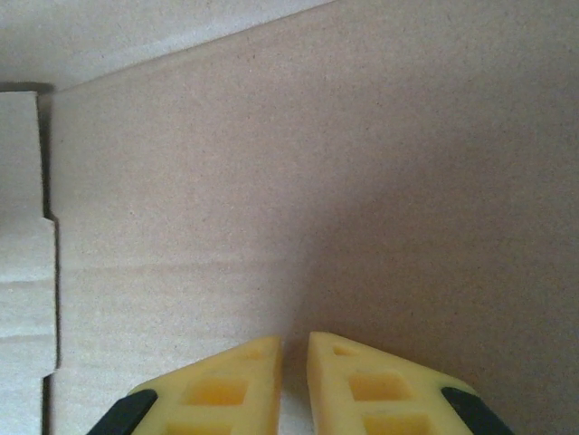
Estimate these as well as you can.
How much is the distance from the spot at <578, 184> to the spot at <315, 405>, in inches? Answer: A straight line from the spot at <578, 184> to the spot at <315, 405> would be 2.9 inches long.
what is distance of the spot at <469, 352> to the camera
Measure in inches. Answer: Measured from the camera, the spot at <469, 352> is 3.2 inches away.
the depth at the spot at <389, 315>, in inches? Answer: The camera depth at the spot at <389, 315> is 3.5 inches.
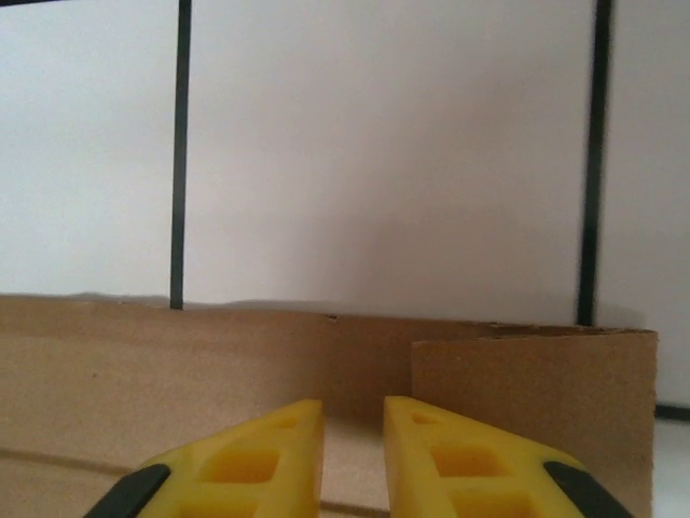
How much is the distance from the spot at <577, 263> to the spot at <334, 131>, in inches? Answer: A straight line from the spot at <577, 263> to the spot at <334, 131> would be 2.5 inches long.
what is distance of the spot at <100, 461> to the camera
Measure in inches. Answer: Measured from the camera, the spot at <100, 461> is 4.9 inches away.
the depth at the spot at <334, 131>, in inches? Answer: The camera depth at the spot at <334, 131> is 4.0 inches.
